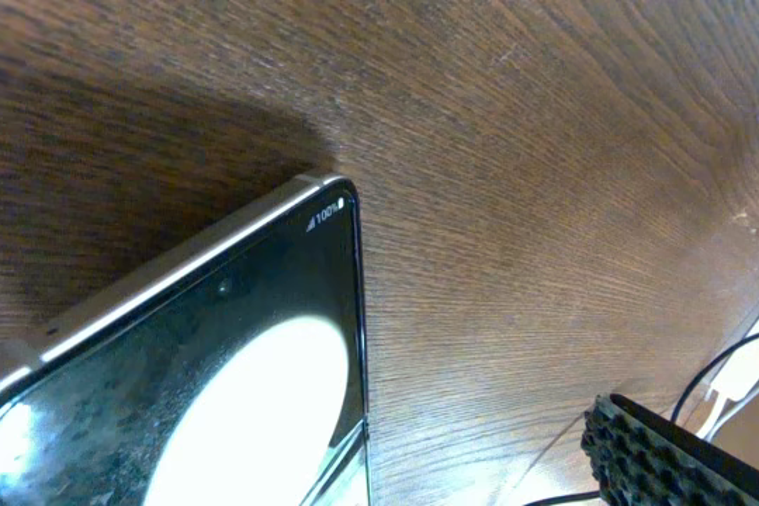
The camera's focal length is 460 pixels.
[request] How far should the hand move laterally to line up with the phone at (177, 398)? No need to be exact. Write numbers in words.
[reply] left: thirty-two millimetres
[request] Is it an upward or downward move in the gripper's image to point at the phone at (177, 398)?
[reply] up
